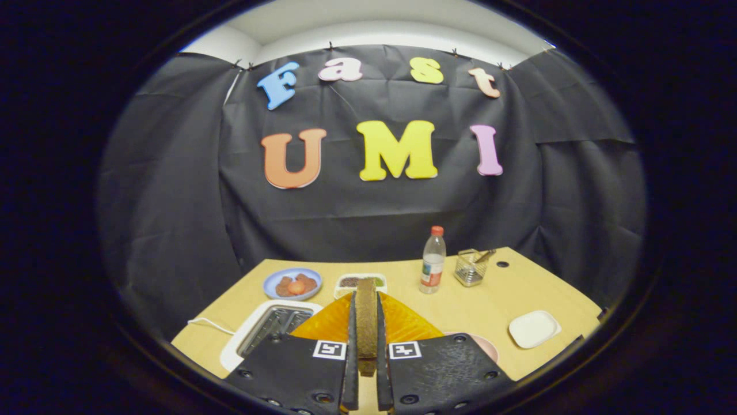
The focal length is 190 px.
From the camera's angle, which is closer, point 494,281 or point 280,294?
point 280,294

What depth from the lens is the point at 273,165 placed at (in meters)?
0.746

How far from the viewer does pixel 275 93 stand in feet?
2.268

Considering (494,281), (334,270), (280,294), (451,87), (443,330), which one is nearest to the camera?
(443,330)

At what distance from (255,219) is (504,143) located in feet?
4.463

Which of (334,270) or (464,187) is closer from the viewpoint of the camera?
(334,270)

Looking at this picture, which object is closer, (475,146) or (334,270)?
(334,270)

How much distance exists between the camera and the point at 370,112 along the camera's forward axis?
75.6 centimetres

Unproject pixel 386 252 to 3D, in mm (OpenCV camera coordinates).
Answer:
(57, 221, 839)

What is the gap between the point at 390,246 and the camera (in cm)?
83.6

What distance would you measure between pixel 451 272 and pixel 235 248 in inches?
39.16

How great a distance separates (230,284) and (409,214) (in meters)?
0.985

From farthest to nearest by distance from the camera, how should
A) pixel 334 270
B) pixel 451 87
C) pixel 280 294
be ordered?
pixel 451 87 → pixel 334 270 → pixel 280 294

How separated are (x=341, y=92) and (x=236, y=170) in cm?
67.0

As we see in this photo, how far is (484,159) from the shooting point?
31.14 inches

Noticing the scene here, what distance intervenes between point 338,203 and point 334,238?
0.178 metres

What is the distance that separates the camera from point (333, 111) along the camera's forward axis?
74.7 cm

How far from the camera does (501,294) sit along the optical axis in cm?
41.0

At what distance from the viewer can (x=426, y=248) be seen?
490 mm

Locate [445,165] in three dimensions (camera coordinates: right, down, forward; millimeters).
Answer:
(342, -246, 809)

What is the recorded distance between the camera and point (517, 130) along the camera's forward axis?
0.737 meters

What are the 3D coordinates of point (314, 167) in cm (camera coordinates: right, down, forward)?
(-26.4, -22.1, 77.3)

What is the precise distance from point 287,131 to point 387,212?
659 mm
